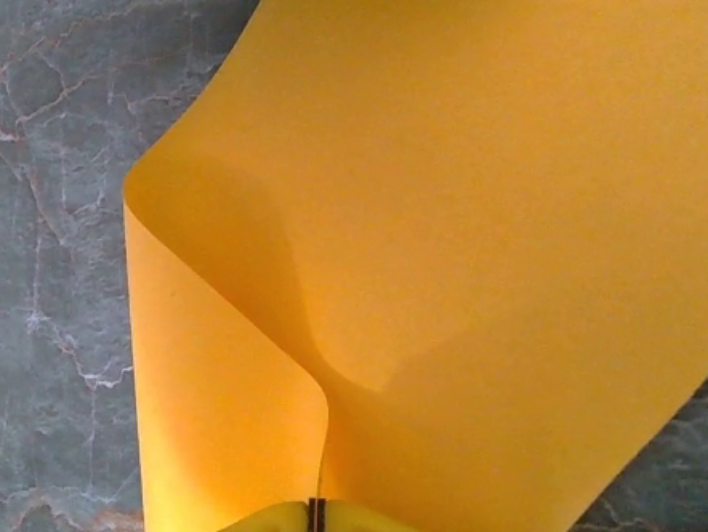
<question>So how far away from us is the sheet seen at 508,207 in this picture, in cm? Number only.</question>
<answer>9.0</answer>
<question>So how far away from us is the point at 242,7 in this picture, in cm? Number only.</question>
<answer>12.2</answer>
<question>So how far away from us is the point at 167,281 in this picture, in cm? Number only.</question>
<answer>11.6</answer>
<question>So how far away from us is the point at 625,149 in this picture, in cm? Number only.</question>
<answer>8.4</answer>
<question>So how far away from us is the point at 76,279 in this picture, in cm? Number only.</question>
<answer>13.8</answer>
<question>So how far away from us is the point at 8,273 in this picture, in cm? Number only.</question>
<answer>15.1</answer>
